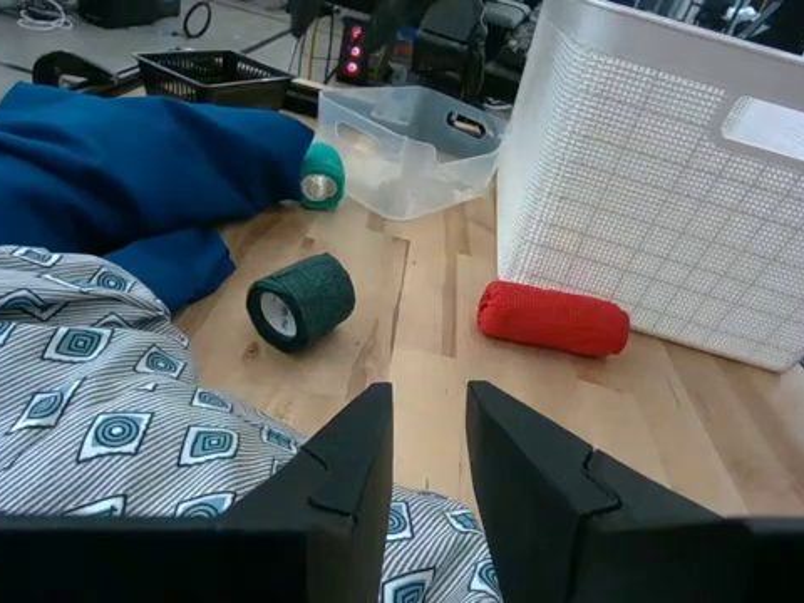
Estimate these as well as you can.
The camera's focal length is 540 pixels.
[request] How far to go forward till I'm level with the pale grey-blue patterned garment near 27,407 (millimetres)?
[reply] 45 millimetres
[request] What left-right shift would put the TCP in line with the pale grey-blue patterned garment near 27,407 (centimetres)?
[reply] 11.7 centimetres left
